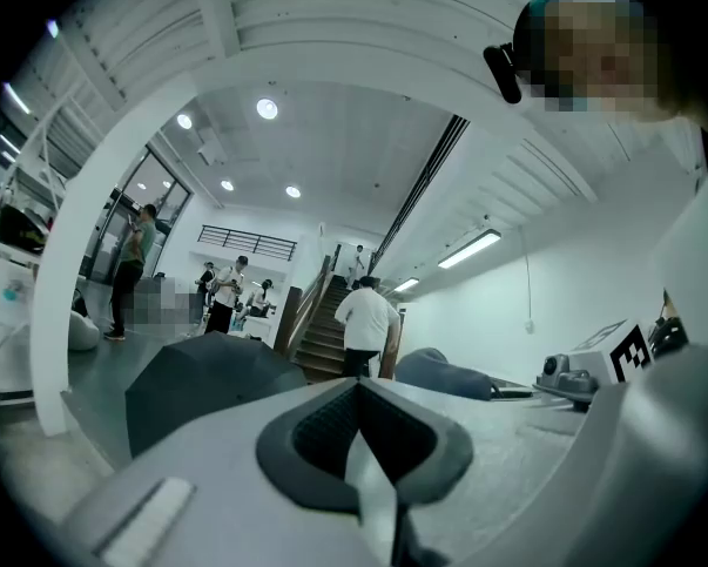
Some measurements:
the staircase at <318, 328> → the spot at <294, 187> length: 17ft.
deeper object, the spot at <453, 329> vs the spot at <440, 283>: The spot at <440, 283>.
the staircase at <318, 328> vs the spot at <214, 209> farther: The spot at <214, 209>.
